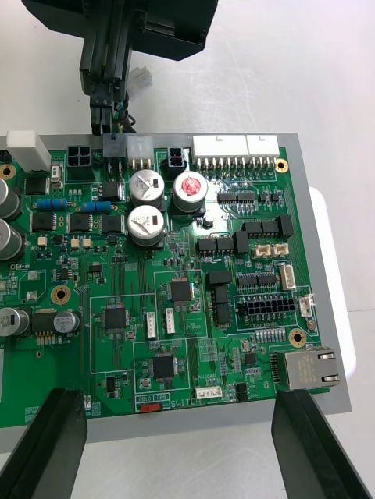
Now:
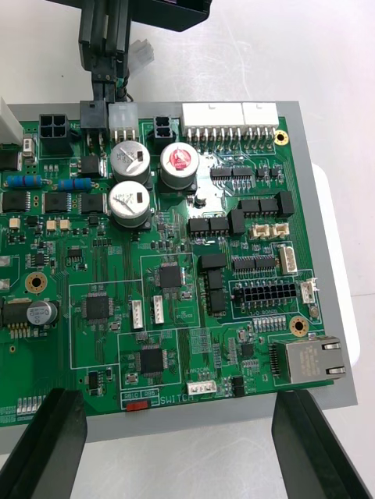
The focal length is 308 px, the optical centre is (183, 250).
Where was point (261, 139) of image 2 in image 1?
[263, 167]
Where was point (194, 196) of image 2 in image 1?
[203, 218]
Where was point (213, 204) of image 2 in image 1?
[220, 226]
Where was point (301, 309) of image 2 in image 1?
[299, 322]
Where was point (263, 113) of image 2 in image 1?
[265, 144]
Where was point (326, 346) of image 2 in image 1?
[321, 356]
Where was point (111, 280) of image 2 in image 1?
[127, 293]
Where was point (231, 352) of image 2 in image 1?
[235, 360]
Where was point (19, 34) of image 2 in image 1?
[39, 63]
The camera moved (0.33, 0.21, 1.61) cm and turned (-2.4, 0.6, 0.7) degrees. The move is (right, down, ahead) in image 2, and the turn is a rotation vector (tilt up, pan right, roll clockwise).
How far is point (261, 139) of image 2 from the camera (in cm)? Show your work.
In image 1: (263, 167)
Lens distortion: small
With the camera's turn undone = (263, 167) rotated by (2.4, -0.6, -0.7) degrees = (259, 152)
Shift in y = 152 − 139 = 13 px
Pixels from centre = 152 − 250 = -98 px
Depth = (focal length × move down − pixels from centre × move ahead) ÷ shift = (308 × 0.21 − (-98) × 1.61) ÷ 13 = (64.68 − (-157.78)) ÷ 13 = 222.46 ÷ 13 = 17.1 cm
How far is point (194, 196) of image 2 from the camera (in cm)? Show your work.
In image 1: (203, 218)
Lens distortion: small
With the camera's turn undone = (203, 218) rotated by (2.4, -0.6, -0.7) degrees = (199, 205)
Shift in y = 205 − 196 = 9 px, too small to triangulate
Depth ≈ 15.3 cm
